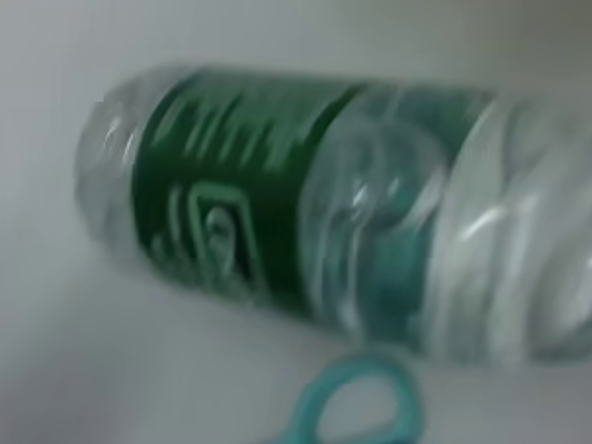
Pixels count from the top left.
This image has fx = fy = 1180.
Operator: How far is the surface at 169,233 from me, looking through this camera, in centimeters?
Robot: Maybe 27.4 centimeters.
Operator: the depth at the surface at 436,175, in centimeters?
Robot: It's 23.0 centimeters away.
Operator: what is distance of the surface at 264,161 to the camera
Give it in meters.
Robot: It's about 0.254 meters away.
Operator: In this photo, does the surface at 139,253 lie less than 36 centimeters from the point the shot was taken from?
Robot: Yes.
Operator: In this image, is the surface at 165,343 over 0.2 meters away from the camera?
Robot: Yes.
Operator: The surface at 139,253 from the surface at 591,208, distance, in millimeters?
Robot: Close to 116 millimeters.
